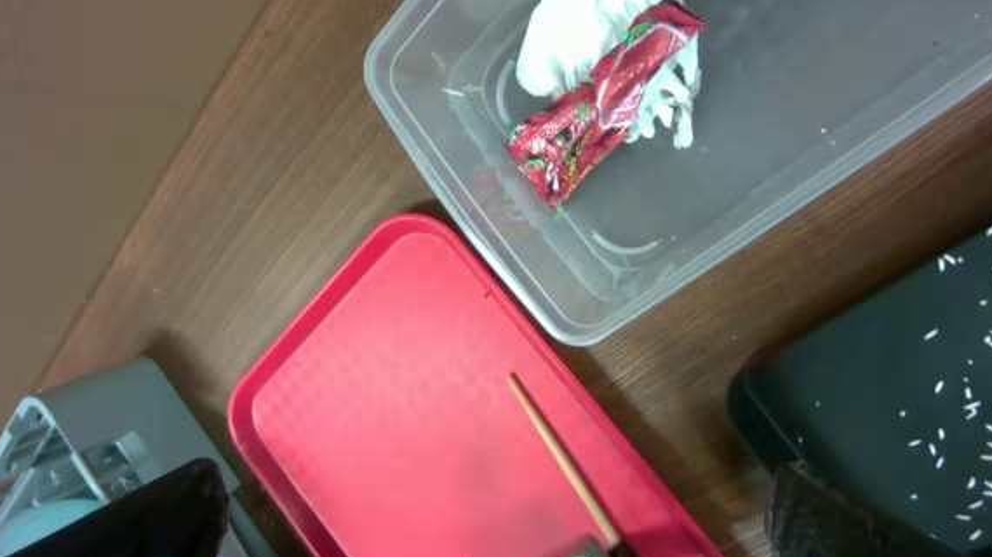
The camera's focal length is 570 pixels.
### How far ahead of the fingertips, in the direction they point, is the red tray at [387, 437]? Answer in cm.
28.4

### Left or right: which way must the jaws travel to line up with the red tray at [387, 437]?
left

